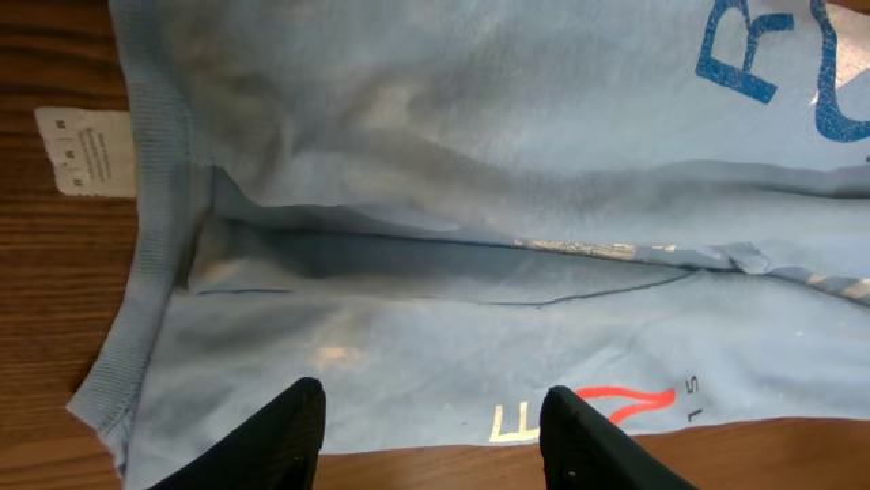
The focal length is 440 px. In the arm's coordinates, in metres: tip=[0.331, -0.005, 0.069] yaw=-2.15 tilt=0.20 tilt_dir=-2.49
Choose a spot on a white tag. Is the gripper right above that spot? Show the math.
White tag: at (86, 135)
Spot straight below the gripper: (398, 240)
Offset right in the picture: about -0.089 m
Offset up in the picture: about 0.040 m
Picture right, in the arm's axes = (cos(yaw), sin(yaw)) = (cos(-2.15), sin(-2.15)) = (-0.547, -0.837)
Picture up, in the arm's axes = (-sin(yaw), cos(yaw)) = (0.837, -0.547)
Move = offset right * picture right + offset up * picture up = -0.089 * (-0.547, -0.837) + 0.040 * (0.837, -0.547) = (0.082, 0.053) m
Target = tip + move = (0.331, -0.005) + (0.082, 0.053) = (0.413, 0.048) m
Length of the move = sqrt(0.082^2 + 0.053^2) = 0.098 m
Lined up (within 0.02 m)? 0.098 >= 0.02, so no
